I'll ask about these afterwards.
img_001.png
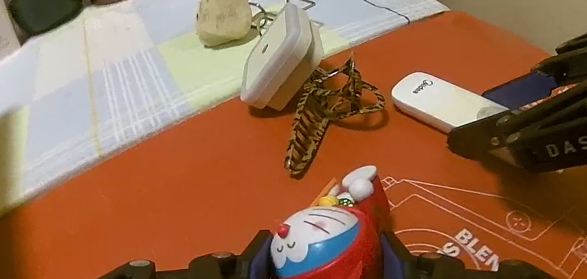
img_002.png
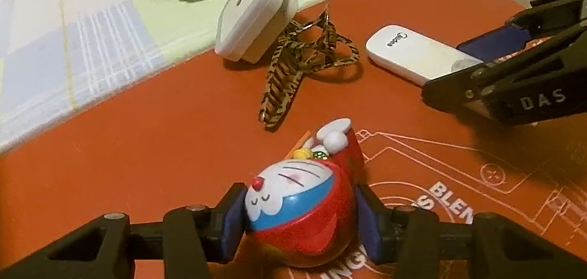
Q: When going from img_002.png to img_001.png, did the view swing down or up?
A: up
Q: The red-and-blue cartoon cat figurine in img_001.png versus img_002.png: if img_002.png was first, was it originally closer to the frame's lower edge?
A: no
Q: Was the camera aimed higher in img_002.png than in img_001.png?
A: no
